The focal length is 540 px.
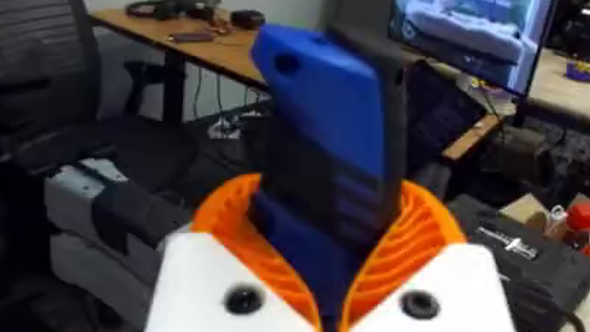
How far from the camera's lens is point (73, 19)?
1.812 metres

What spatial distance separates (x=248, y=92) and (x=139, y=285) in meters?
2.698

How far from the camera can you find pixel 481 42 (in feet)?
4.410

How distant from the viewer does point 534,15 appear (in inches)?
48.17

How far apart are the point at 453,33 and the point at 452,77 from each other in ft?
0.565

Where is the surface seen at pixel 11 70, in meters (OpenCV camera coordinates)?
(-0.858, -0.291, 1.651)

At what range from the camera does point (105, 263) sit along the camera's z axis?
1.615 ft

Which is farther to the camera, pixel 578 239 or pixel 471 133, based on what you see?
pixel 471 133

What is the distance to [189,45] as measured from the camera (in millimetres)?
1831

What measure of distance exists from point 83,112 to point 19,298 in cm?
63.2

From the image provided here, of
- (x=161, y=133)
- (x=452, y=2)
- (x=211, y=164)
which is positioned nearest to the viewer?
(x=452, y=2)

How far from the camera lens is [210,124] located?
2.867 meters

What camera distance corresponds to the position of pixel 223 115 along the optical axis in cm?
295.7

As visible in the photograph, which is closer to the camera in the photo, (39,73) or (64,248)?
(64,248)

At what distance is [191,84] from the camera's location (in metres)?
2.777

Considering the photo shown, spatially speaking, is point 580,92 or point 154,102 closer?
point 580,92

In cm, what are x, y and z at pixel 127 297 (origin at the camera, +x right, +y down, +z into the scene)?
(-14.8, 11.6, 48.6)

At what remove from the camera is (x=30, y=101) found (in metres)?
1.714

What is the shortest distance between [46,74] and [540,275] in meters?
1.588

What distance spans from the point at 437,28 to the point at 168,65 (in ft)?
3.284

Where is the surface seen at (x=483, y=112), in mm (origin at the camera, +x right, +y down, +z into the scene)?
(314, -89, 888)

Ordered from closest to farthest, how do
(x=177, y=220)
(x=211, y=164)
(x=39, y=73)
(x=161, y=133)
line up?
1. (x=177, y=220)
2. (x=39, y=73)
3. (x=161, y=133)
4. (x=211, y=164)

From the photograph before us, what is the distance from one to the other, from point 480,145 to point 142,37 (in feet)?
3.843
